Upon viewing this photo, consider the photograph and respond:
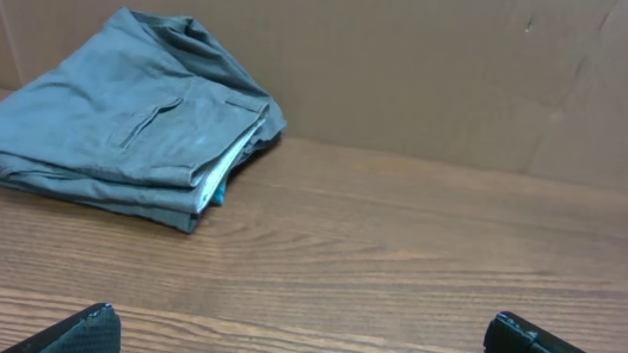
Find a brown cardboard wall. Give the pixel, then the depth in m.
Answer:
[461, 70], 0.565 m

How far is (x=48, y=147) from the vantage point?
14.24 inches

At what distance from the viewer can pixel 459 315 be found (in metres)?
0.340

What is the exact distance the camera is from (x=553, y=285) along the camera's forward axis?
400mm

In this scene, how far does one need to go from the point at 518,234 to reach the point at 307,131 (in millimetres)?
329

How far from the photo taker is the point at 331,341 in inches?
11.49

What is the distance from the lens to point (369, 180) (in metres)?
0.534

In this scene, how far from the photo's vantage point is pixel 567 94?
0.582m

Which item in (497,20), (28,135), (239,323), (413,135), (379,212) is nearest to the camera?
(239,323)

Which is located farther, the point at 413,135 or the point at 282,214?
the point at 413,135

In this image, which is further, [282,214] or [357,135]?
[357,135]

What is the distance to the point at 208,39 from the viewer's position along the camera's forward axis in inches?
20.64

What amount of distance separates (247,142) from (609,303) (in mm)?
419

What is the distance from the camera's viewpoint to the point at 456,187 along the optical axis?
0.562m

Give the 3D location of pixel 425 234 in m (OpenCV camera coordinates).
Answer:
(0.127, 0.066, 0.443)

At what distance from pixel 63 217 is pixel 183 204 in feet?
0.397

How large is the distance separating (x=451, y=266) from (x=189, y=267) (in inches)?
10.25

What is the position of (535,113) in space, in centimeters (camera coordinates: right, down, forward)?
(33.7, -9.5, 59.7)
